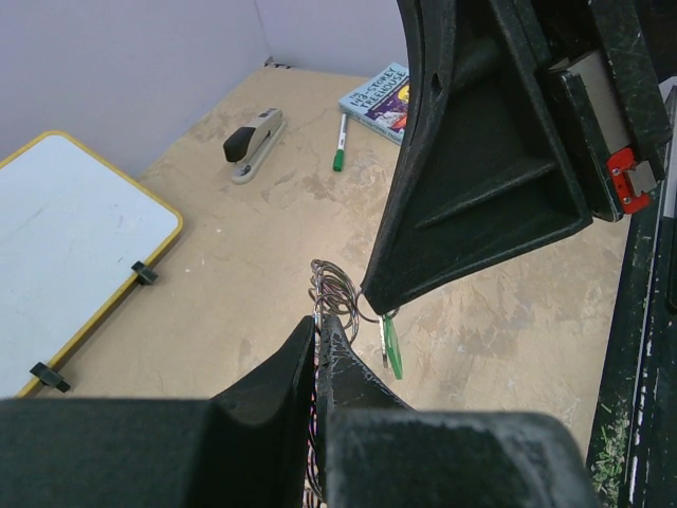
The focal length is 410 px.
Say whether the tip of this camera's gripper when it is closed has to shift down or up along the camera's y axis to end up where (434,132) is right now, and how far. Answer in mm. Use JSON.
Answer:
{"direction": "up", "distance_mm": 64}

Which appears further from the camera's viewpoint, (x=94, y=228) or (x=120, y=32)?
(x=120, y=32)

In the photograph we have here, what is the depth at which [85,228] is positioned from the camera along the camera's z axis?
505 millimetres

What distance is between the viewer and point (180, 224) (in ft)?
1.805

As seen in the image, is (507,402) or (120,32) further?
(120,32)

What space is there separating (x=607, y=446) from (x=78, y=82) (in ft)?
2.476

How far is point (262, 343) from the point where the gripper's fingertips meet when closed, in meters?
0.318

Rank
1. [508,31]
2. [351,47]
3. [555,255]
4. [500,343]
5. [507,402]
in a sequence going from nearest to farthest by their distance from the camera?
[508,31] < [507,402] < [500,343] < [555,255] < [351,47]

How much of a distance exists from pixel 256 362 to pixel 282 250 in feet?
0.498

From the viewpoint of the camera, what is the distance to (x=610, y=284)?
0.426m

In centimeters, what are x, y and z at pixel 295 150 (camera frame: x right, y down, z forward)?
(-7.6, -16.9, 65.3)

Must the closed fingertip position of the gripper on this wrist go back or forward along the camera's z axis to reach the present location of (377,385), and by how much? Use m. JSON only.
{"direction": "back", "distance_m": 0.064}

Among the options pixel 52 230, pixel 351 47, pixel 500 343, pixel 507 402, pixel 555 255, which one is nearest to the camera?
pixel 507 402

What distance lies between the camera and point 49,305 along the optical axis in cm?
46.3

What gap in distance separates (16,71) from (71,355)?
35.9 cm

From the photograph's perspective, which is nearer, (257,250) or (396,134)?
(257,250)

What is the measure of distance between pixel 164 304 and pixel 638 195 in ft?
1.632

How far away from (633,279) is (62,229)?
650mm

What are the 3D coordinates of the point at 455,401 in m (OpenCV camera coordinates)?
(0.103, 0.133, 0.378)

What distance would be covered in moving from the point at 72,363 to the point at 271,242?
0.270 meters

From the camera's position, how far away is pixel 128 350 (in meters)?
0.470

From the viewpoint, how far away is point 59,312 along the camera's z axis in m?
0.464

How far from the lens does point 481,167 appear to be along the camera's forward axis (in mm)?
140

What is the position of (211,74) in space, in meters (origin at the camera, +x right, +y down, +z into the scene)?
(-0.249, -0.343, 0.767)

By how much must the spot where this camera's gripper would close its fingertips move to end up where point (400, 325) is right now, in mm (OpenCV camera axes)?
(68, 47, 287)

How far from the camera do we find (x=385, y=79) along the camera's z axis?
699mm

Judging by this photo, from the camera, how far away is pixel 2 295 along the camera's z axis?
0.450m
